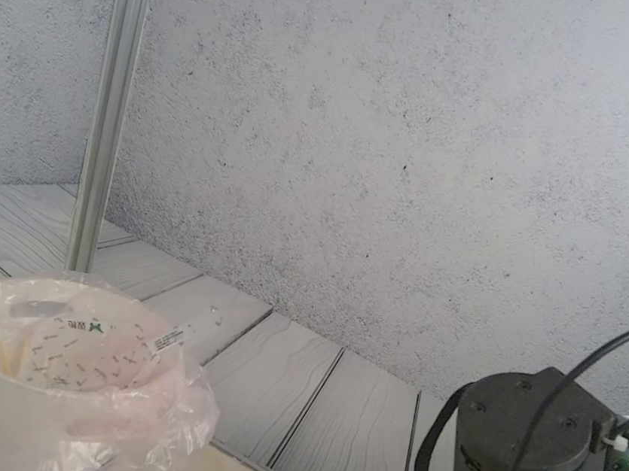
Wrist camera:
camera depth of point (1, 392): 13.9 in
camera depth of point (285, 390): 30.5 in
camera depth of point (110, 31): 30.1 in
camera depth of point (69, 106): 29.8 in
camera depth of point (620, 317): 24.8 in
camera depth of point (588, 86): 24.4 in
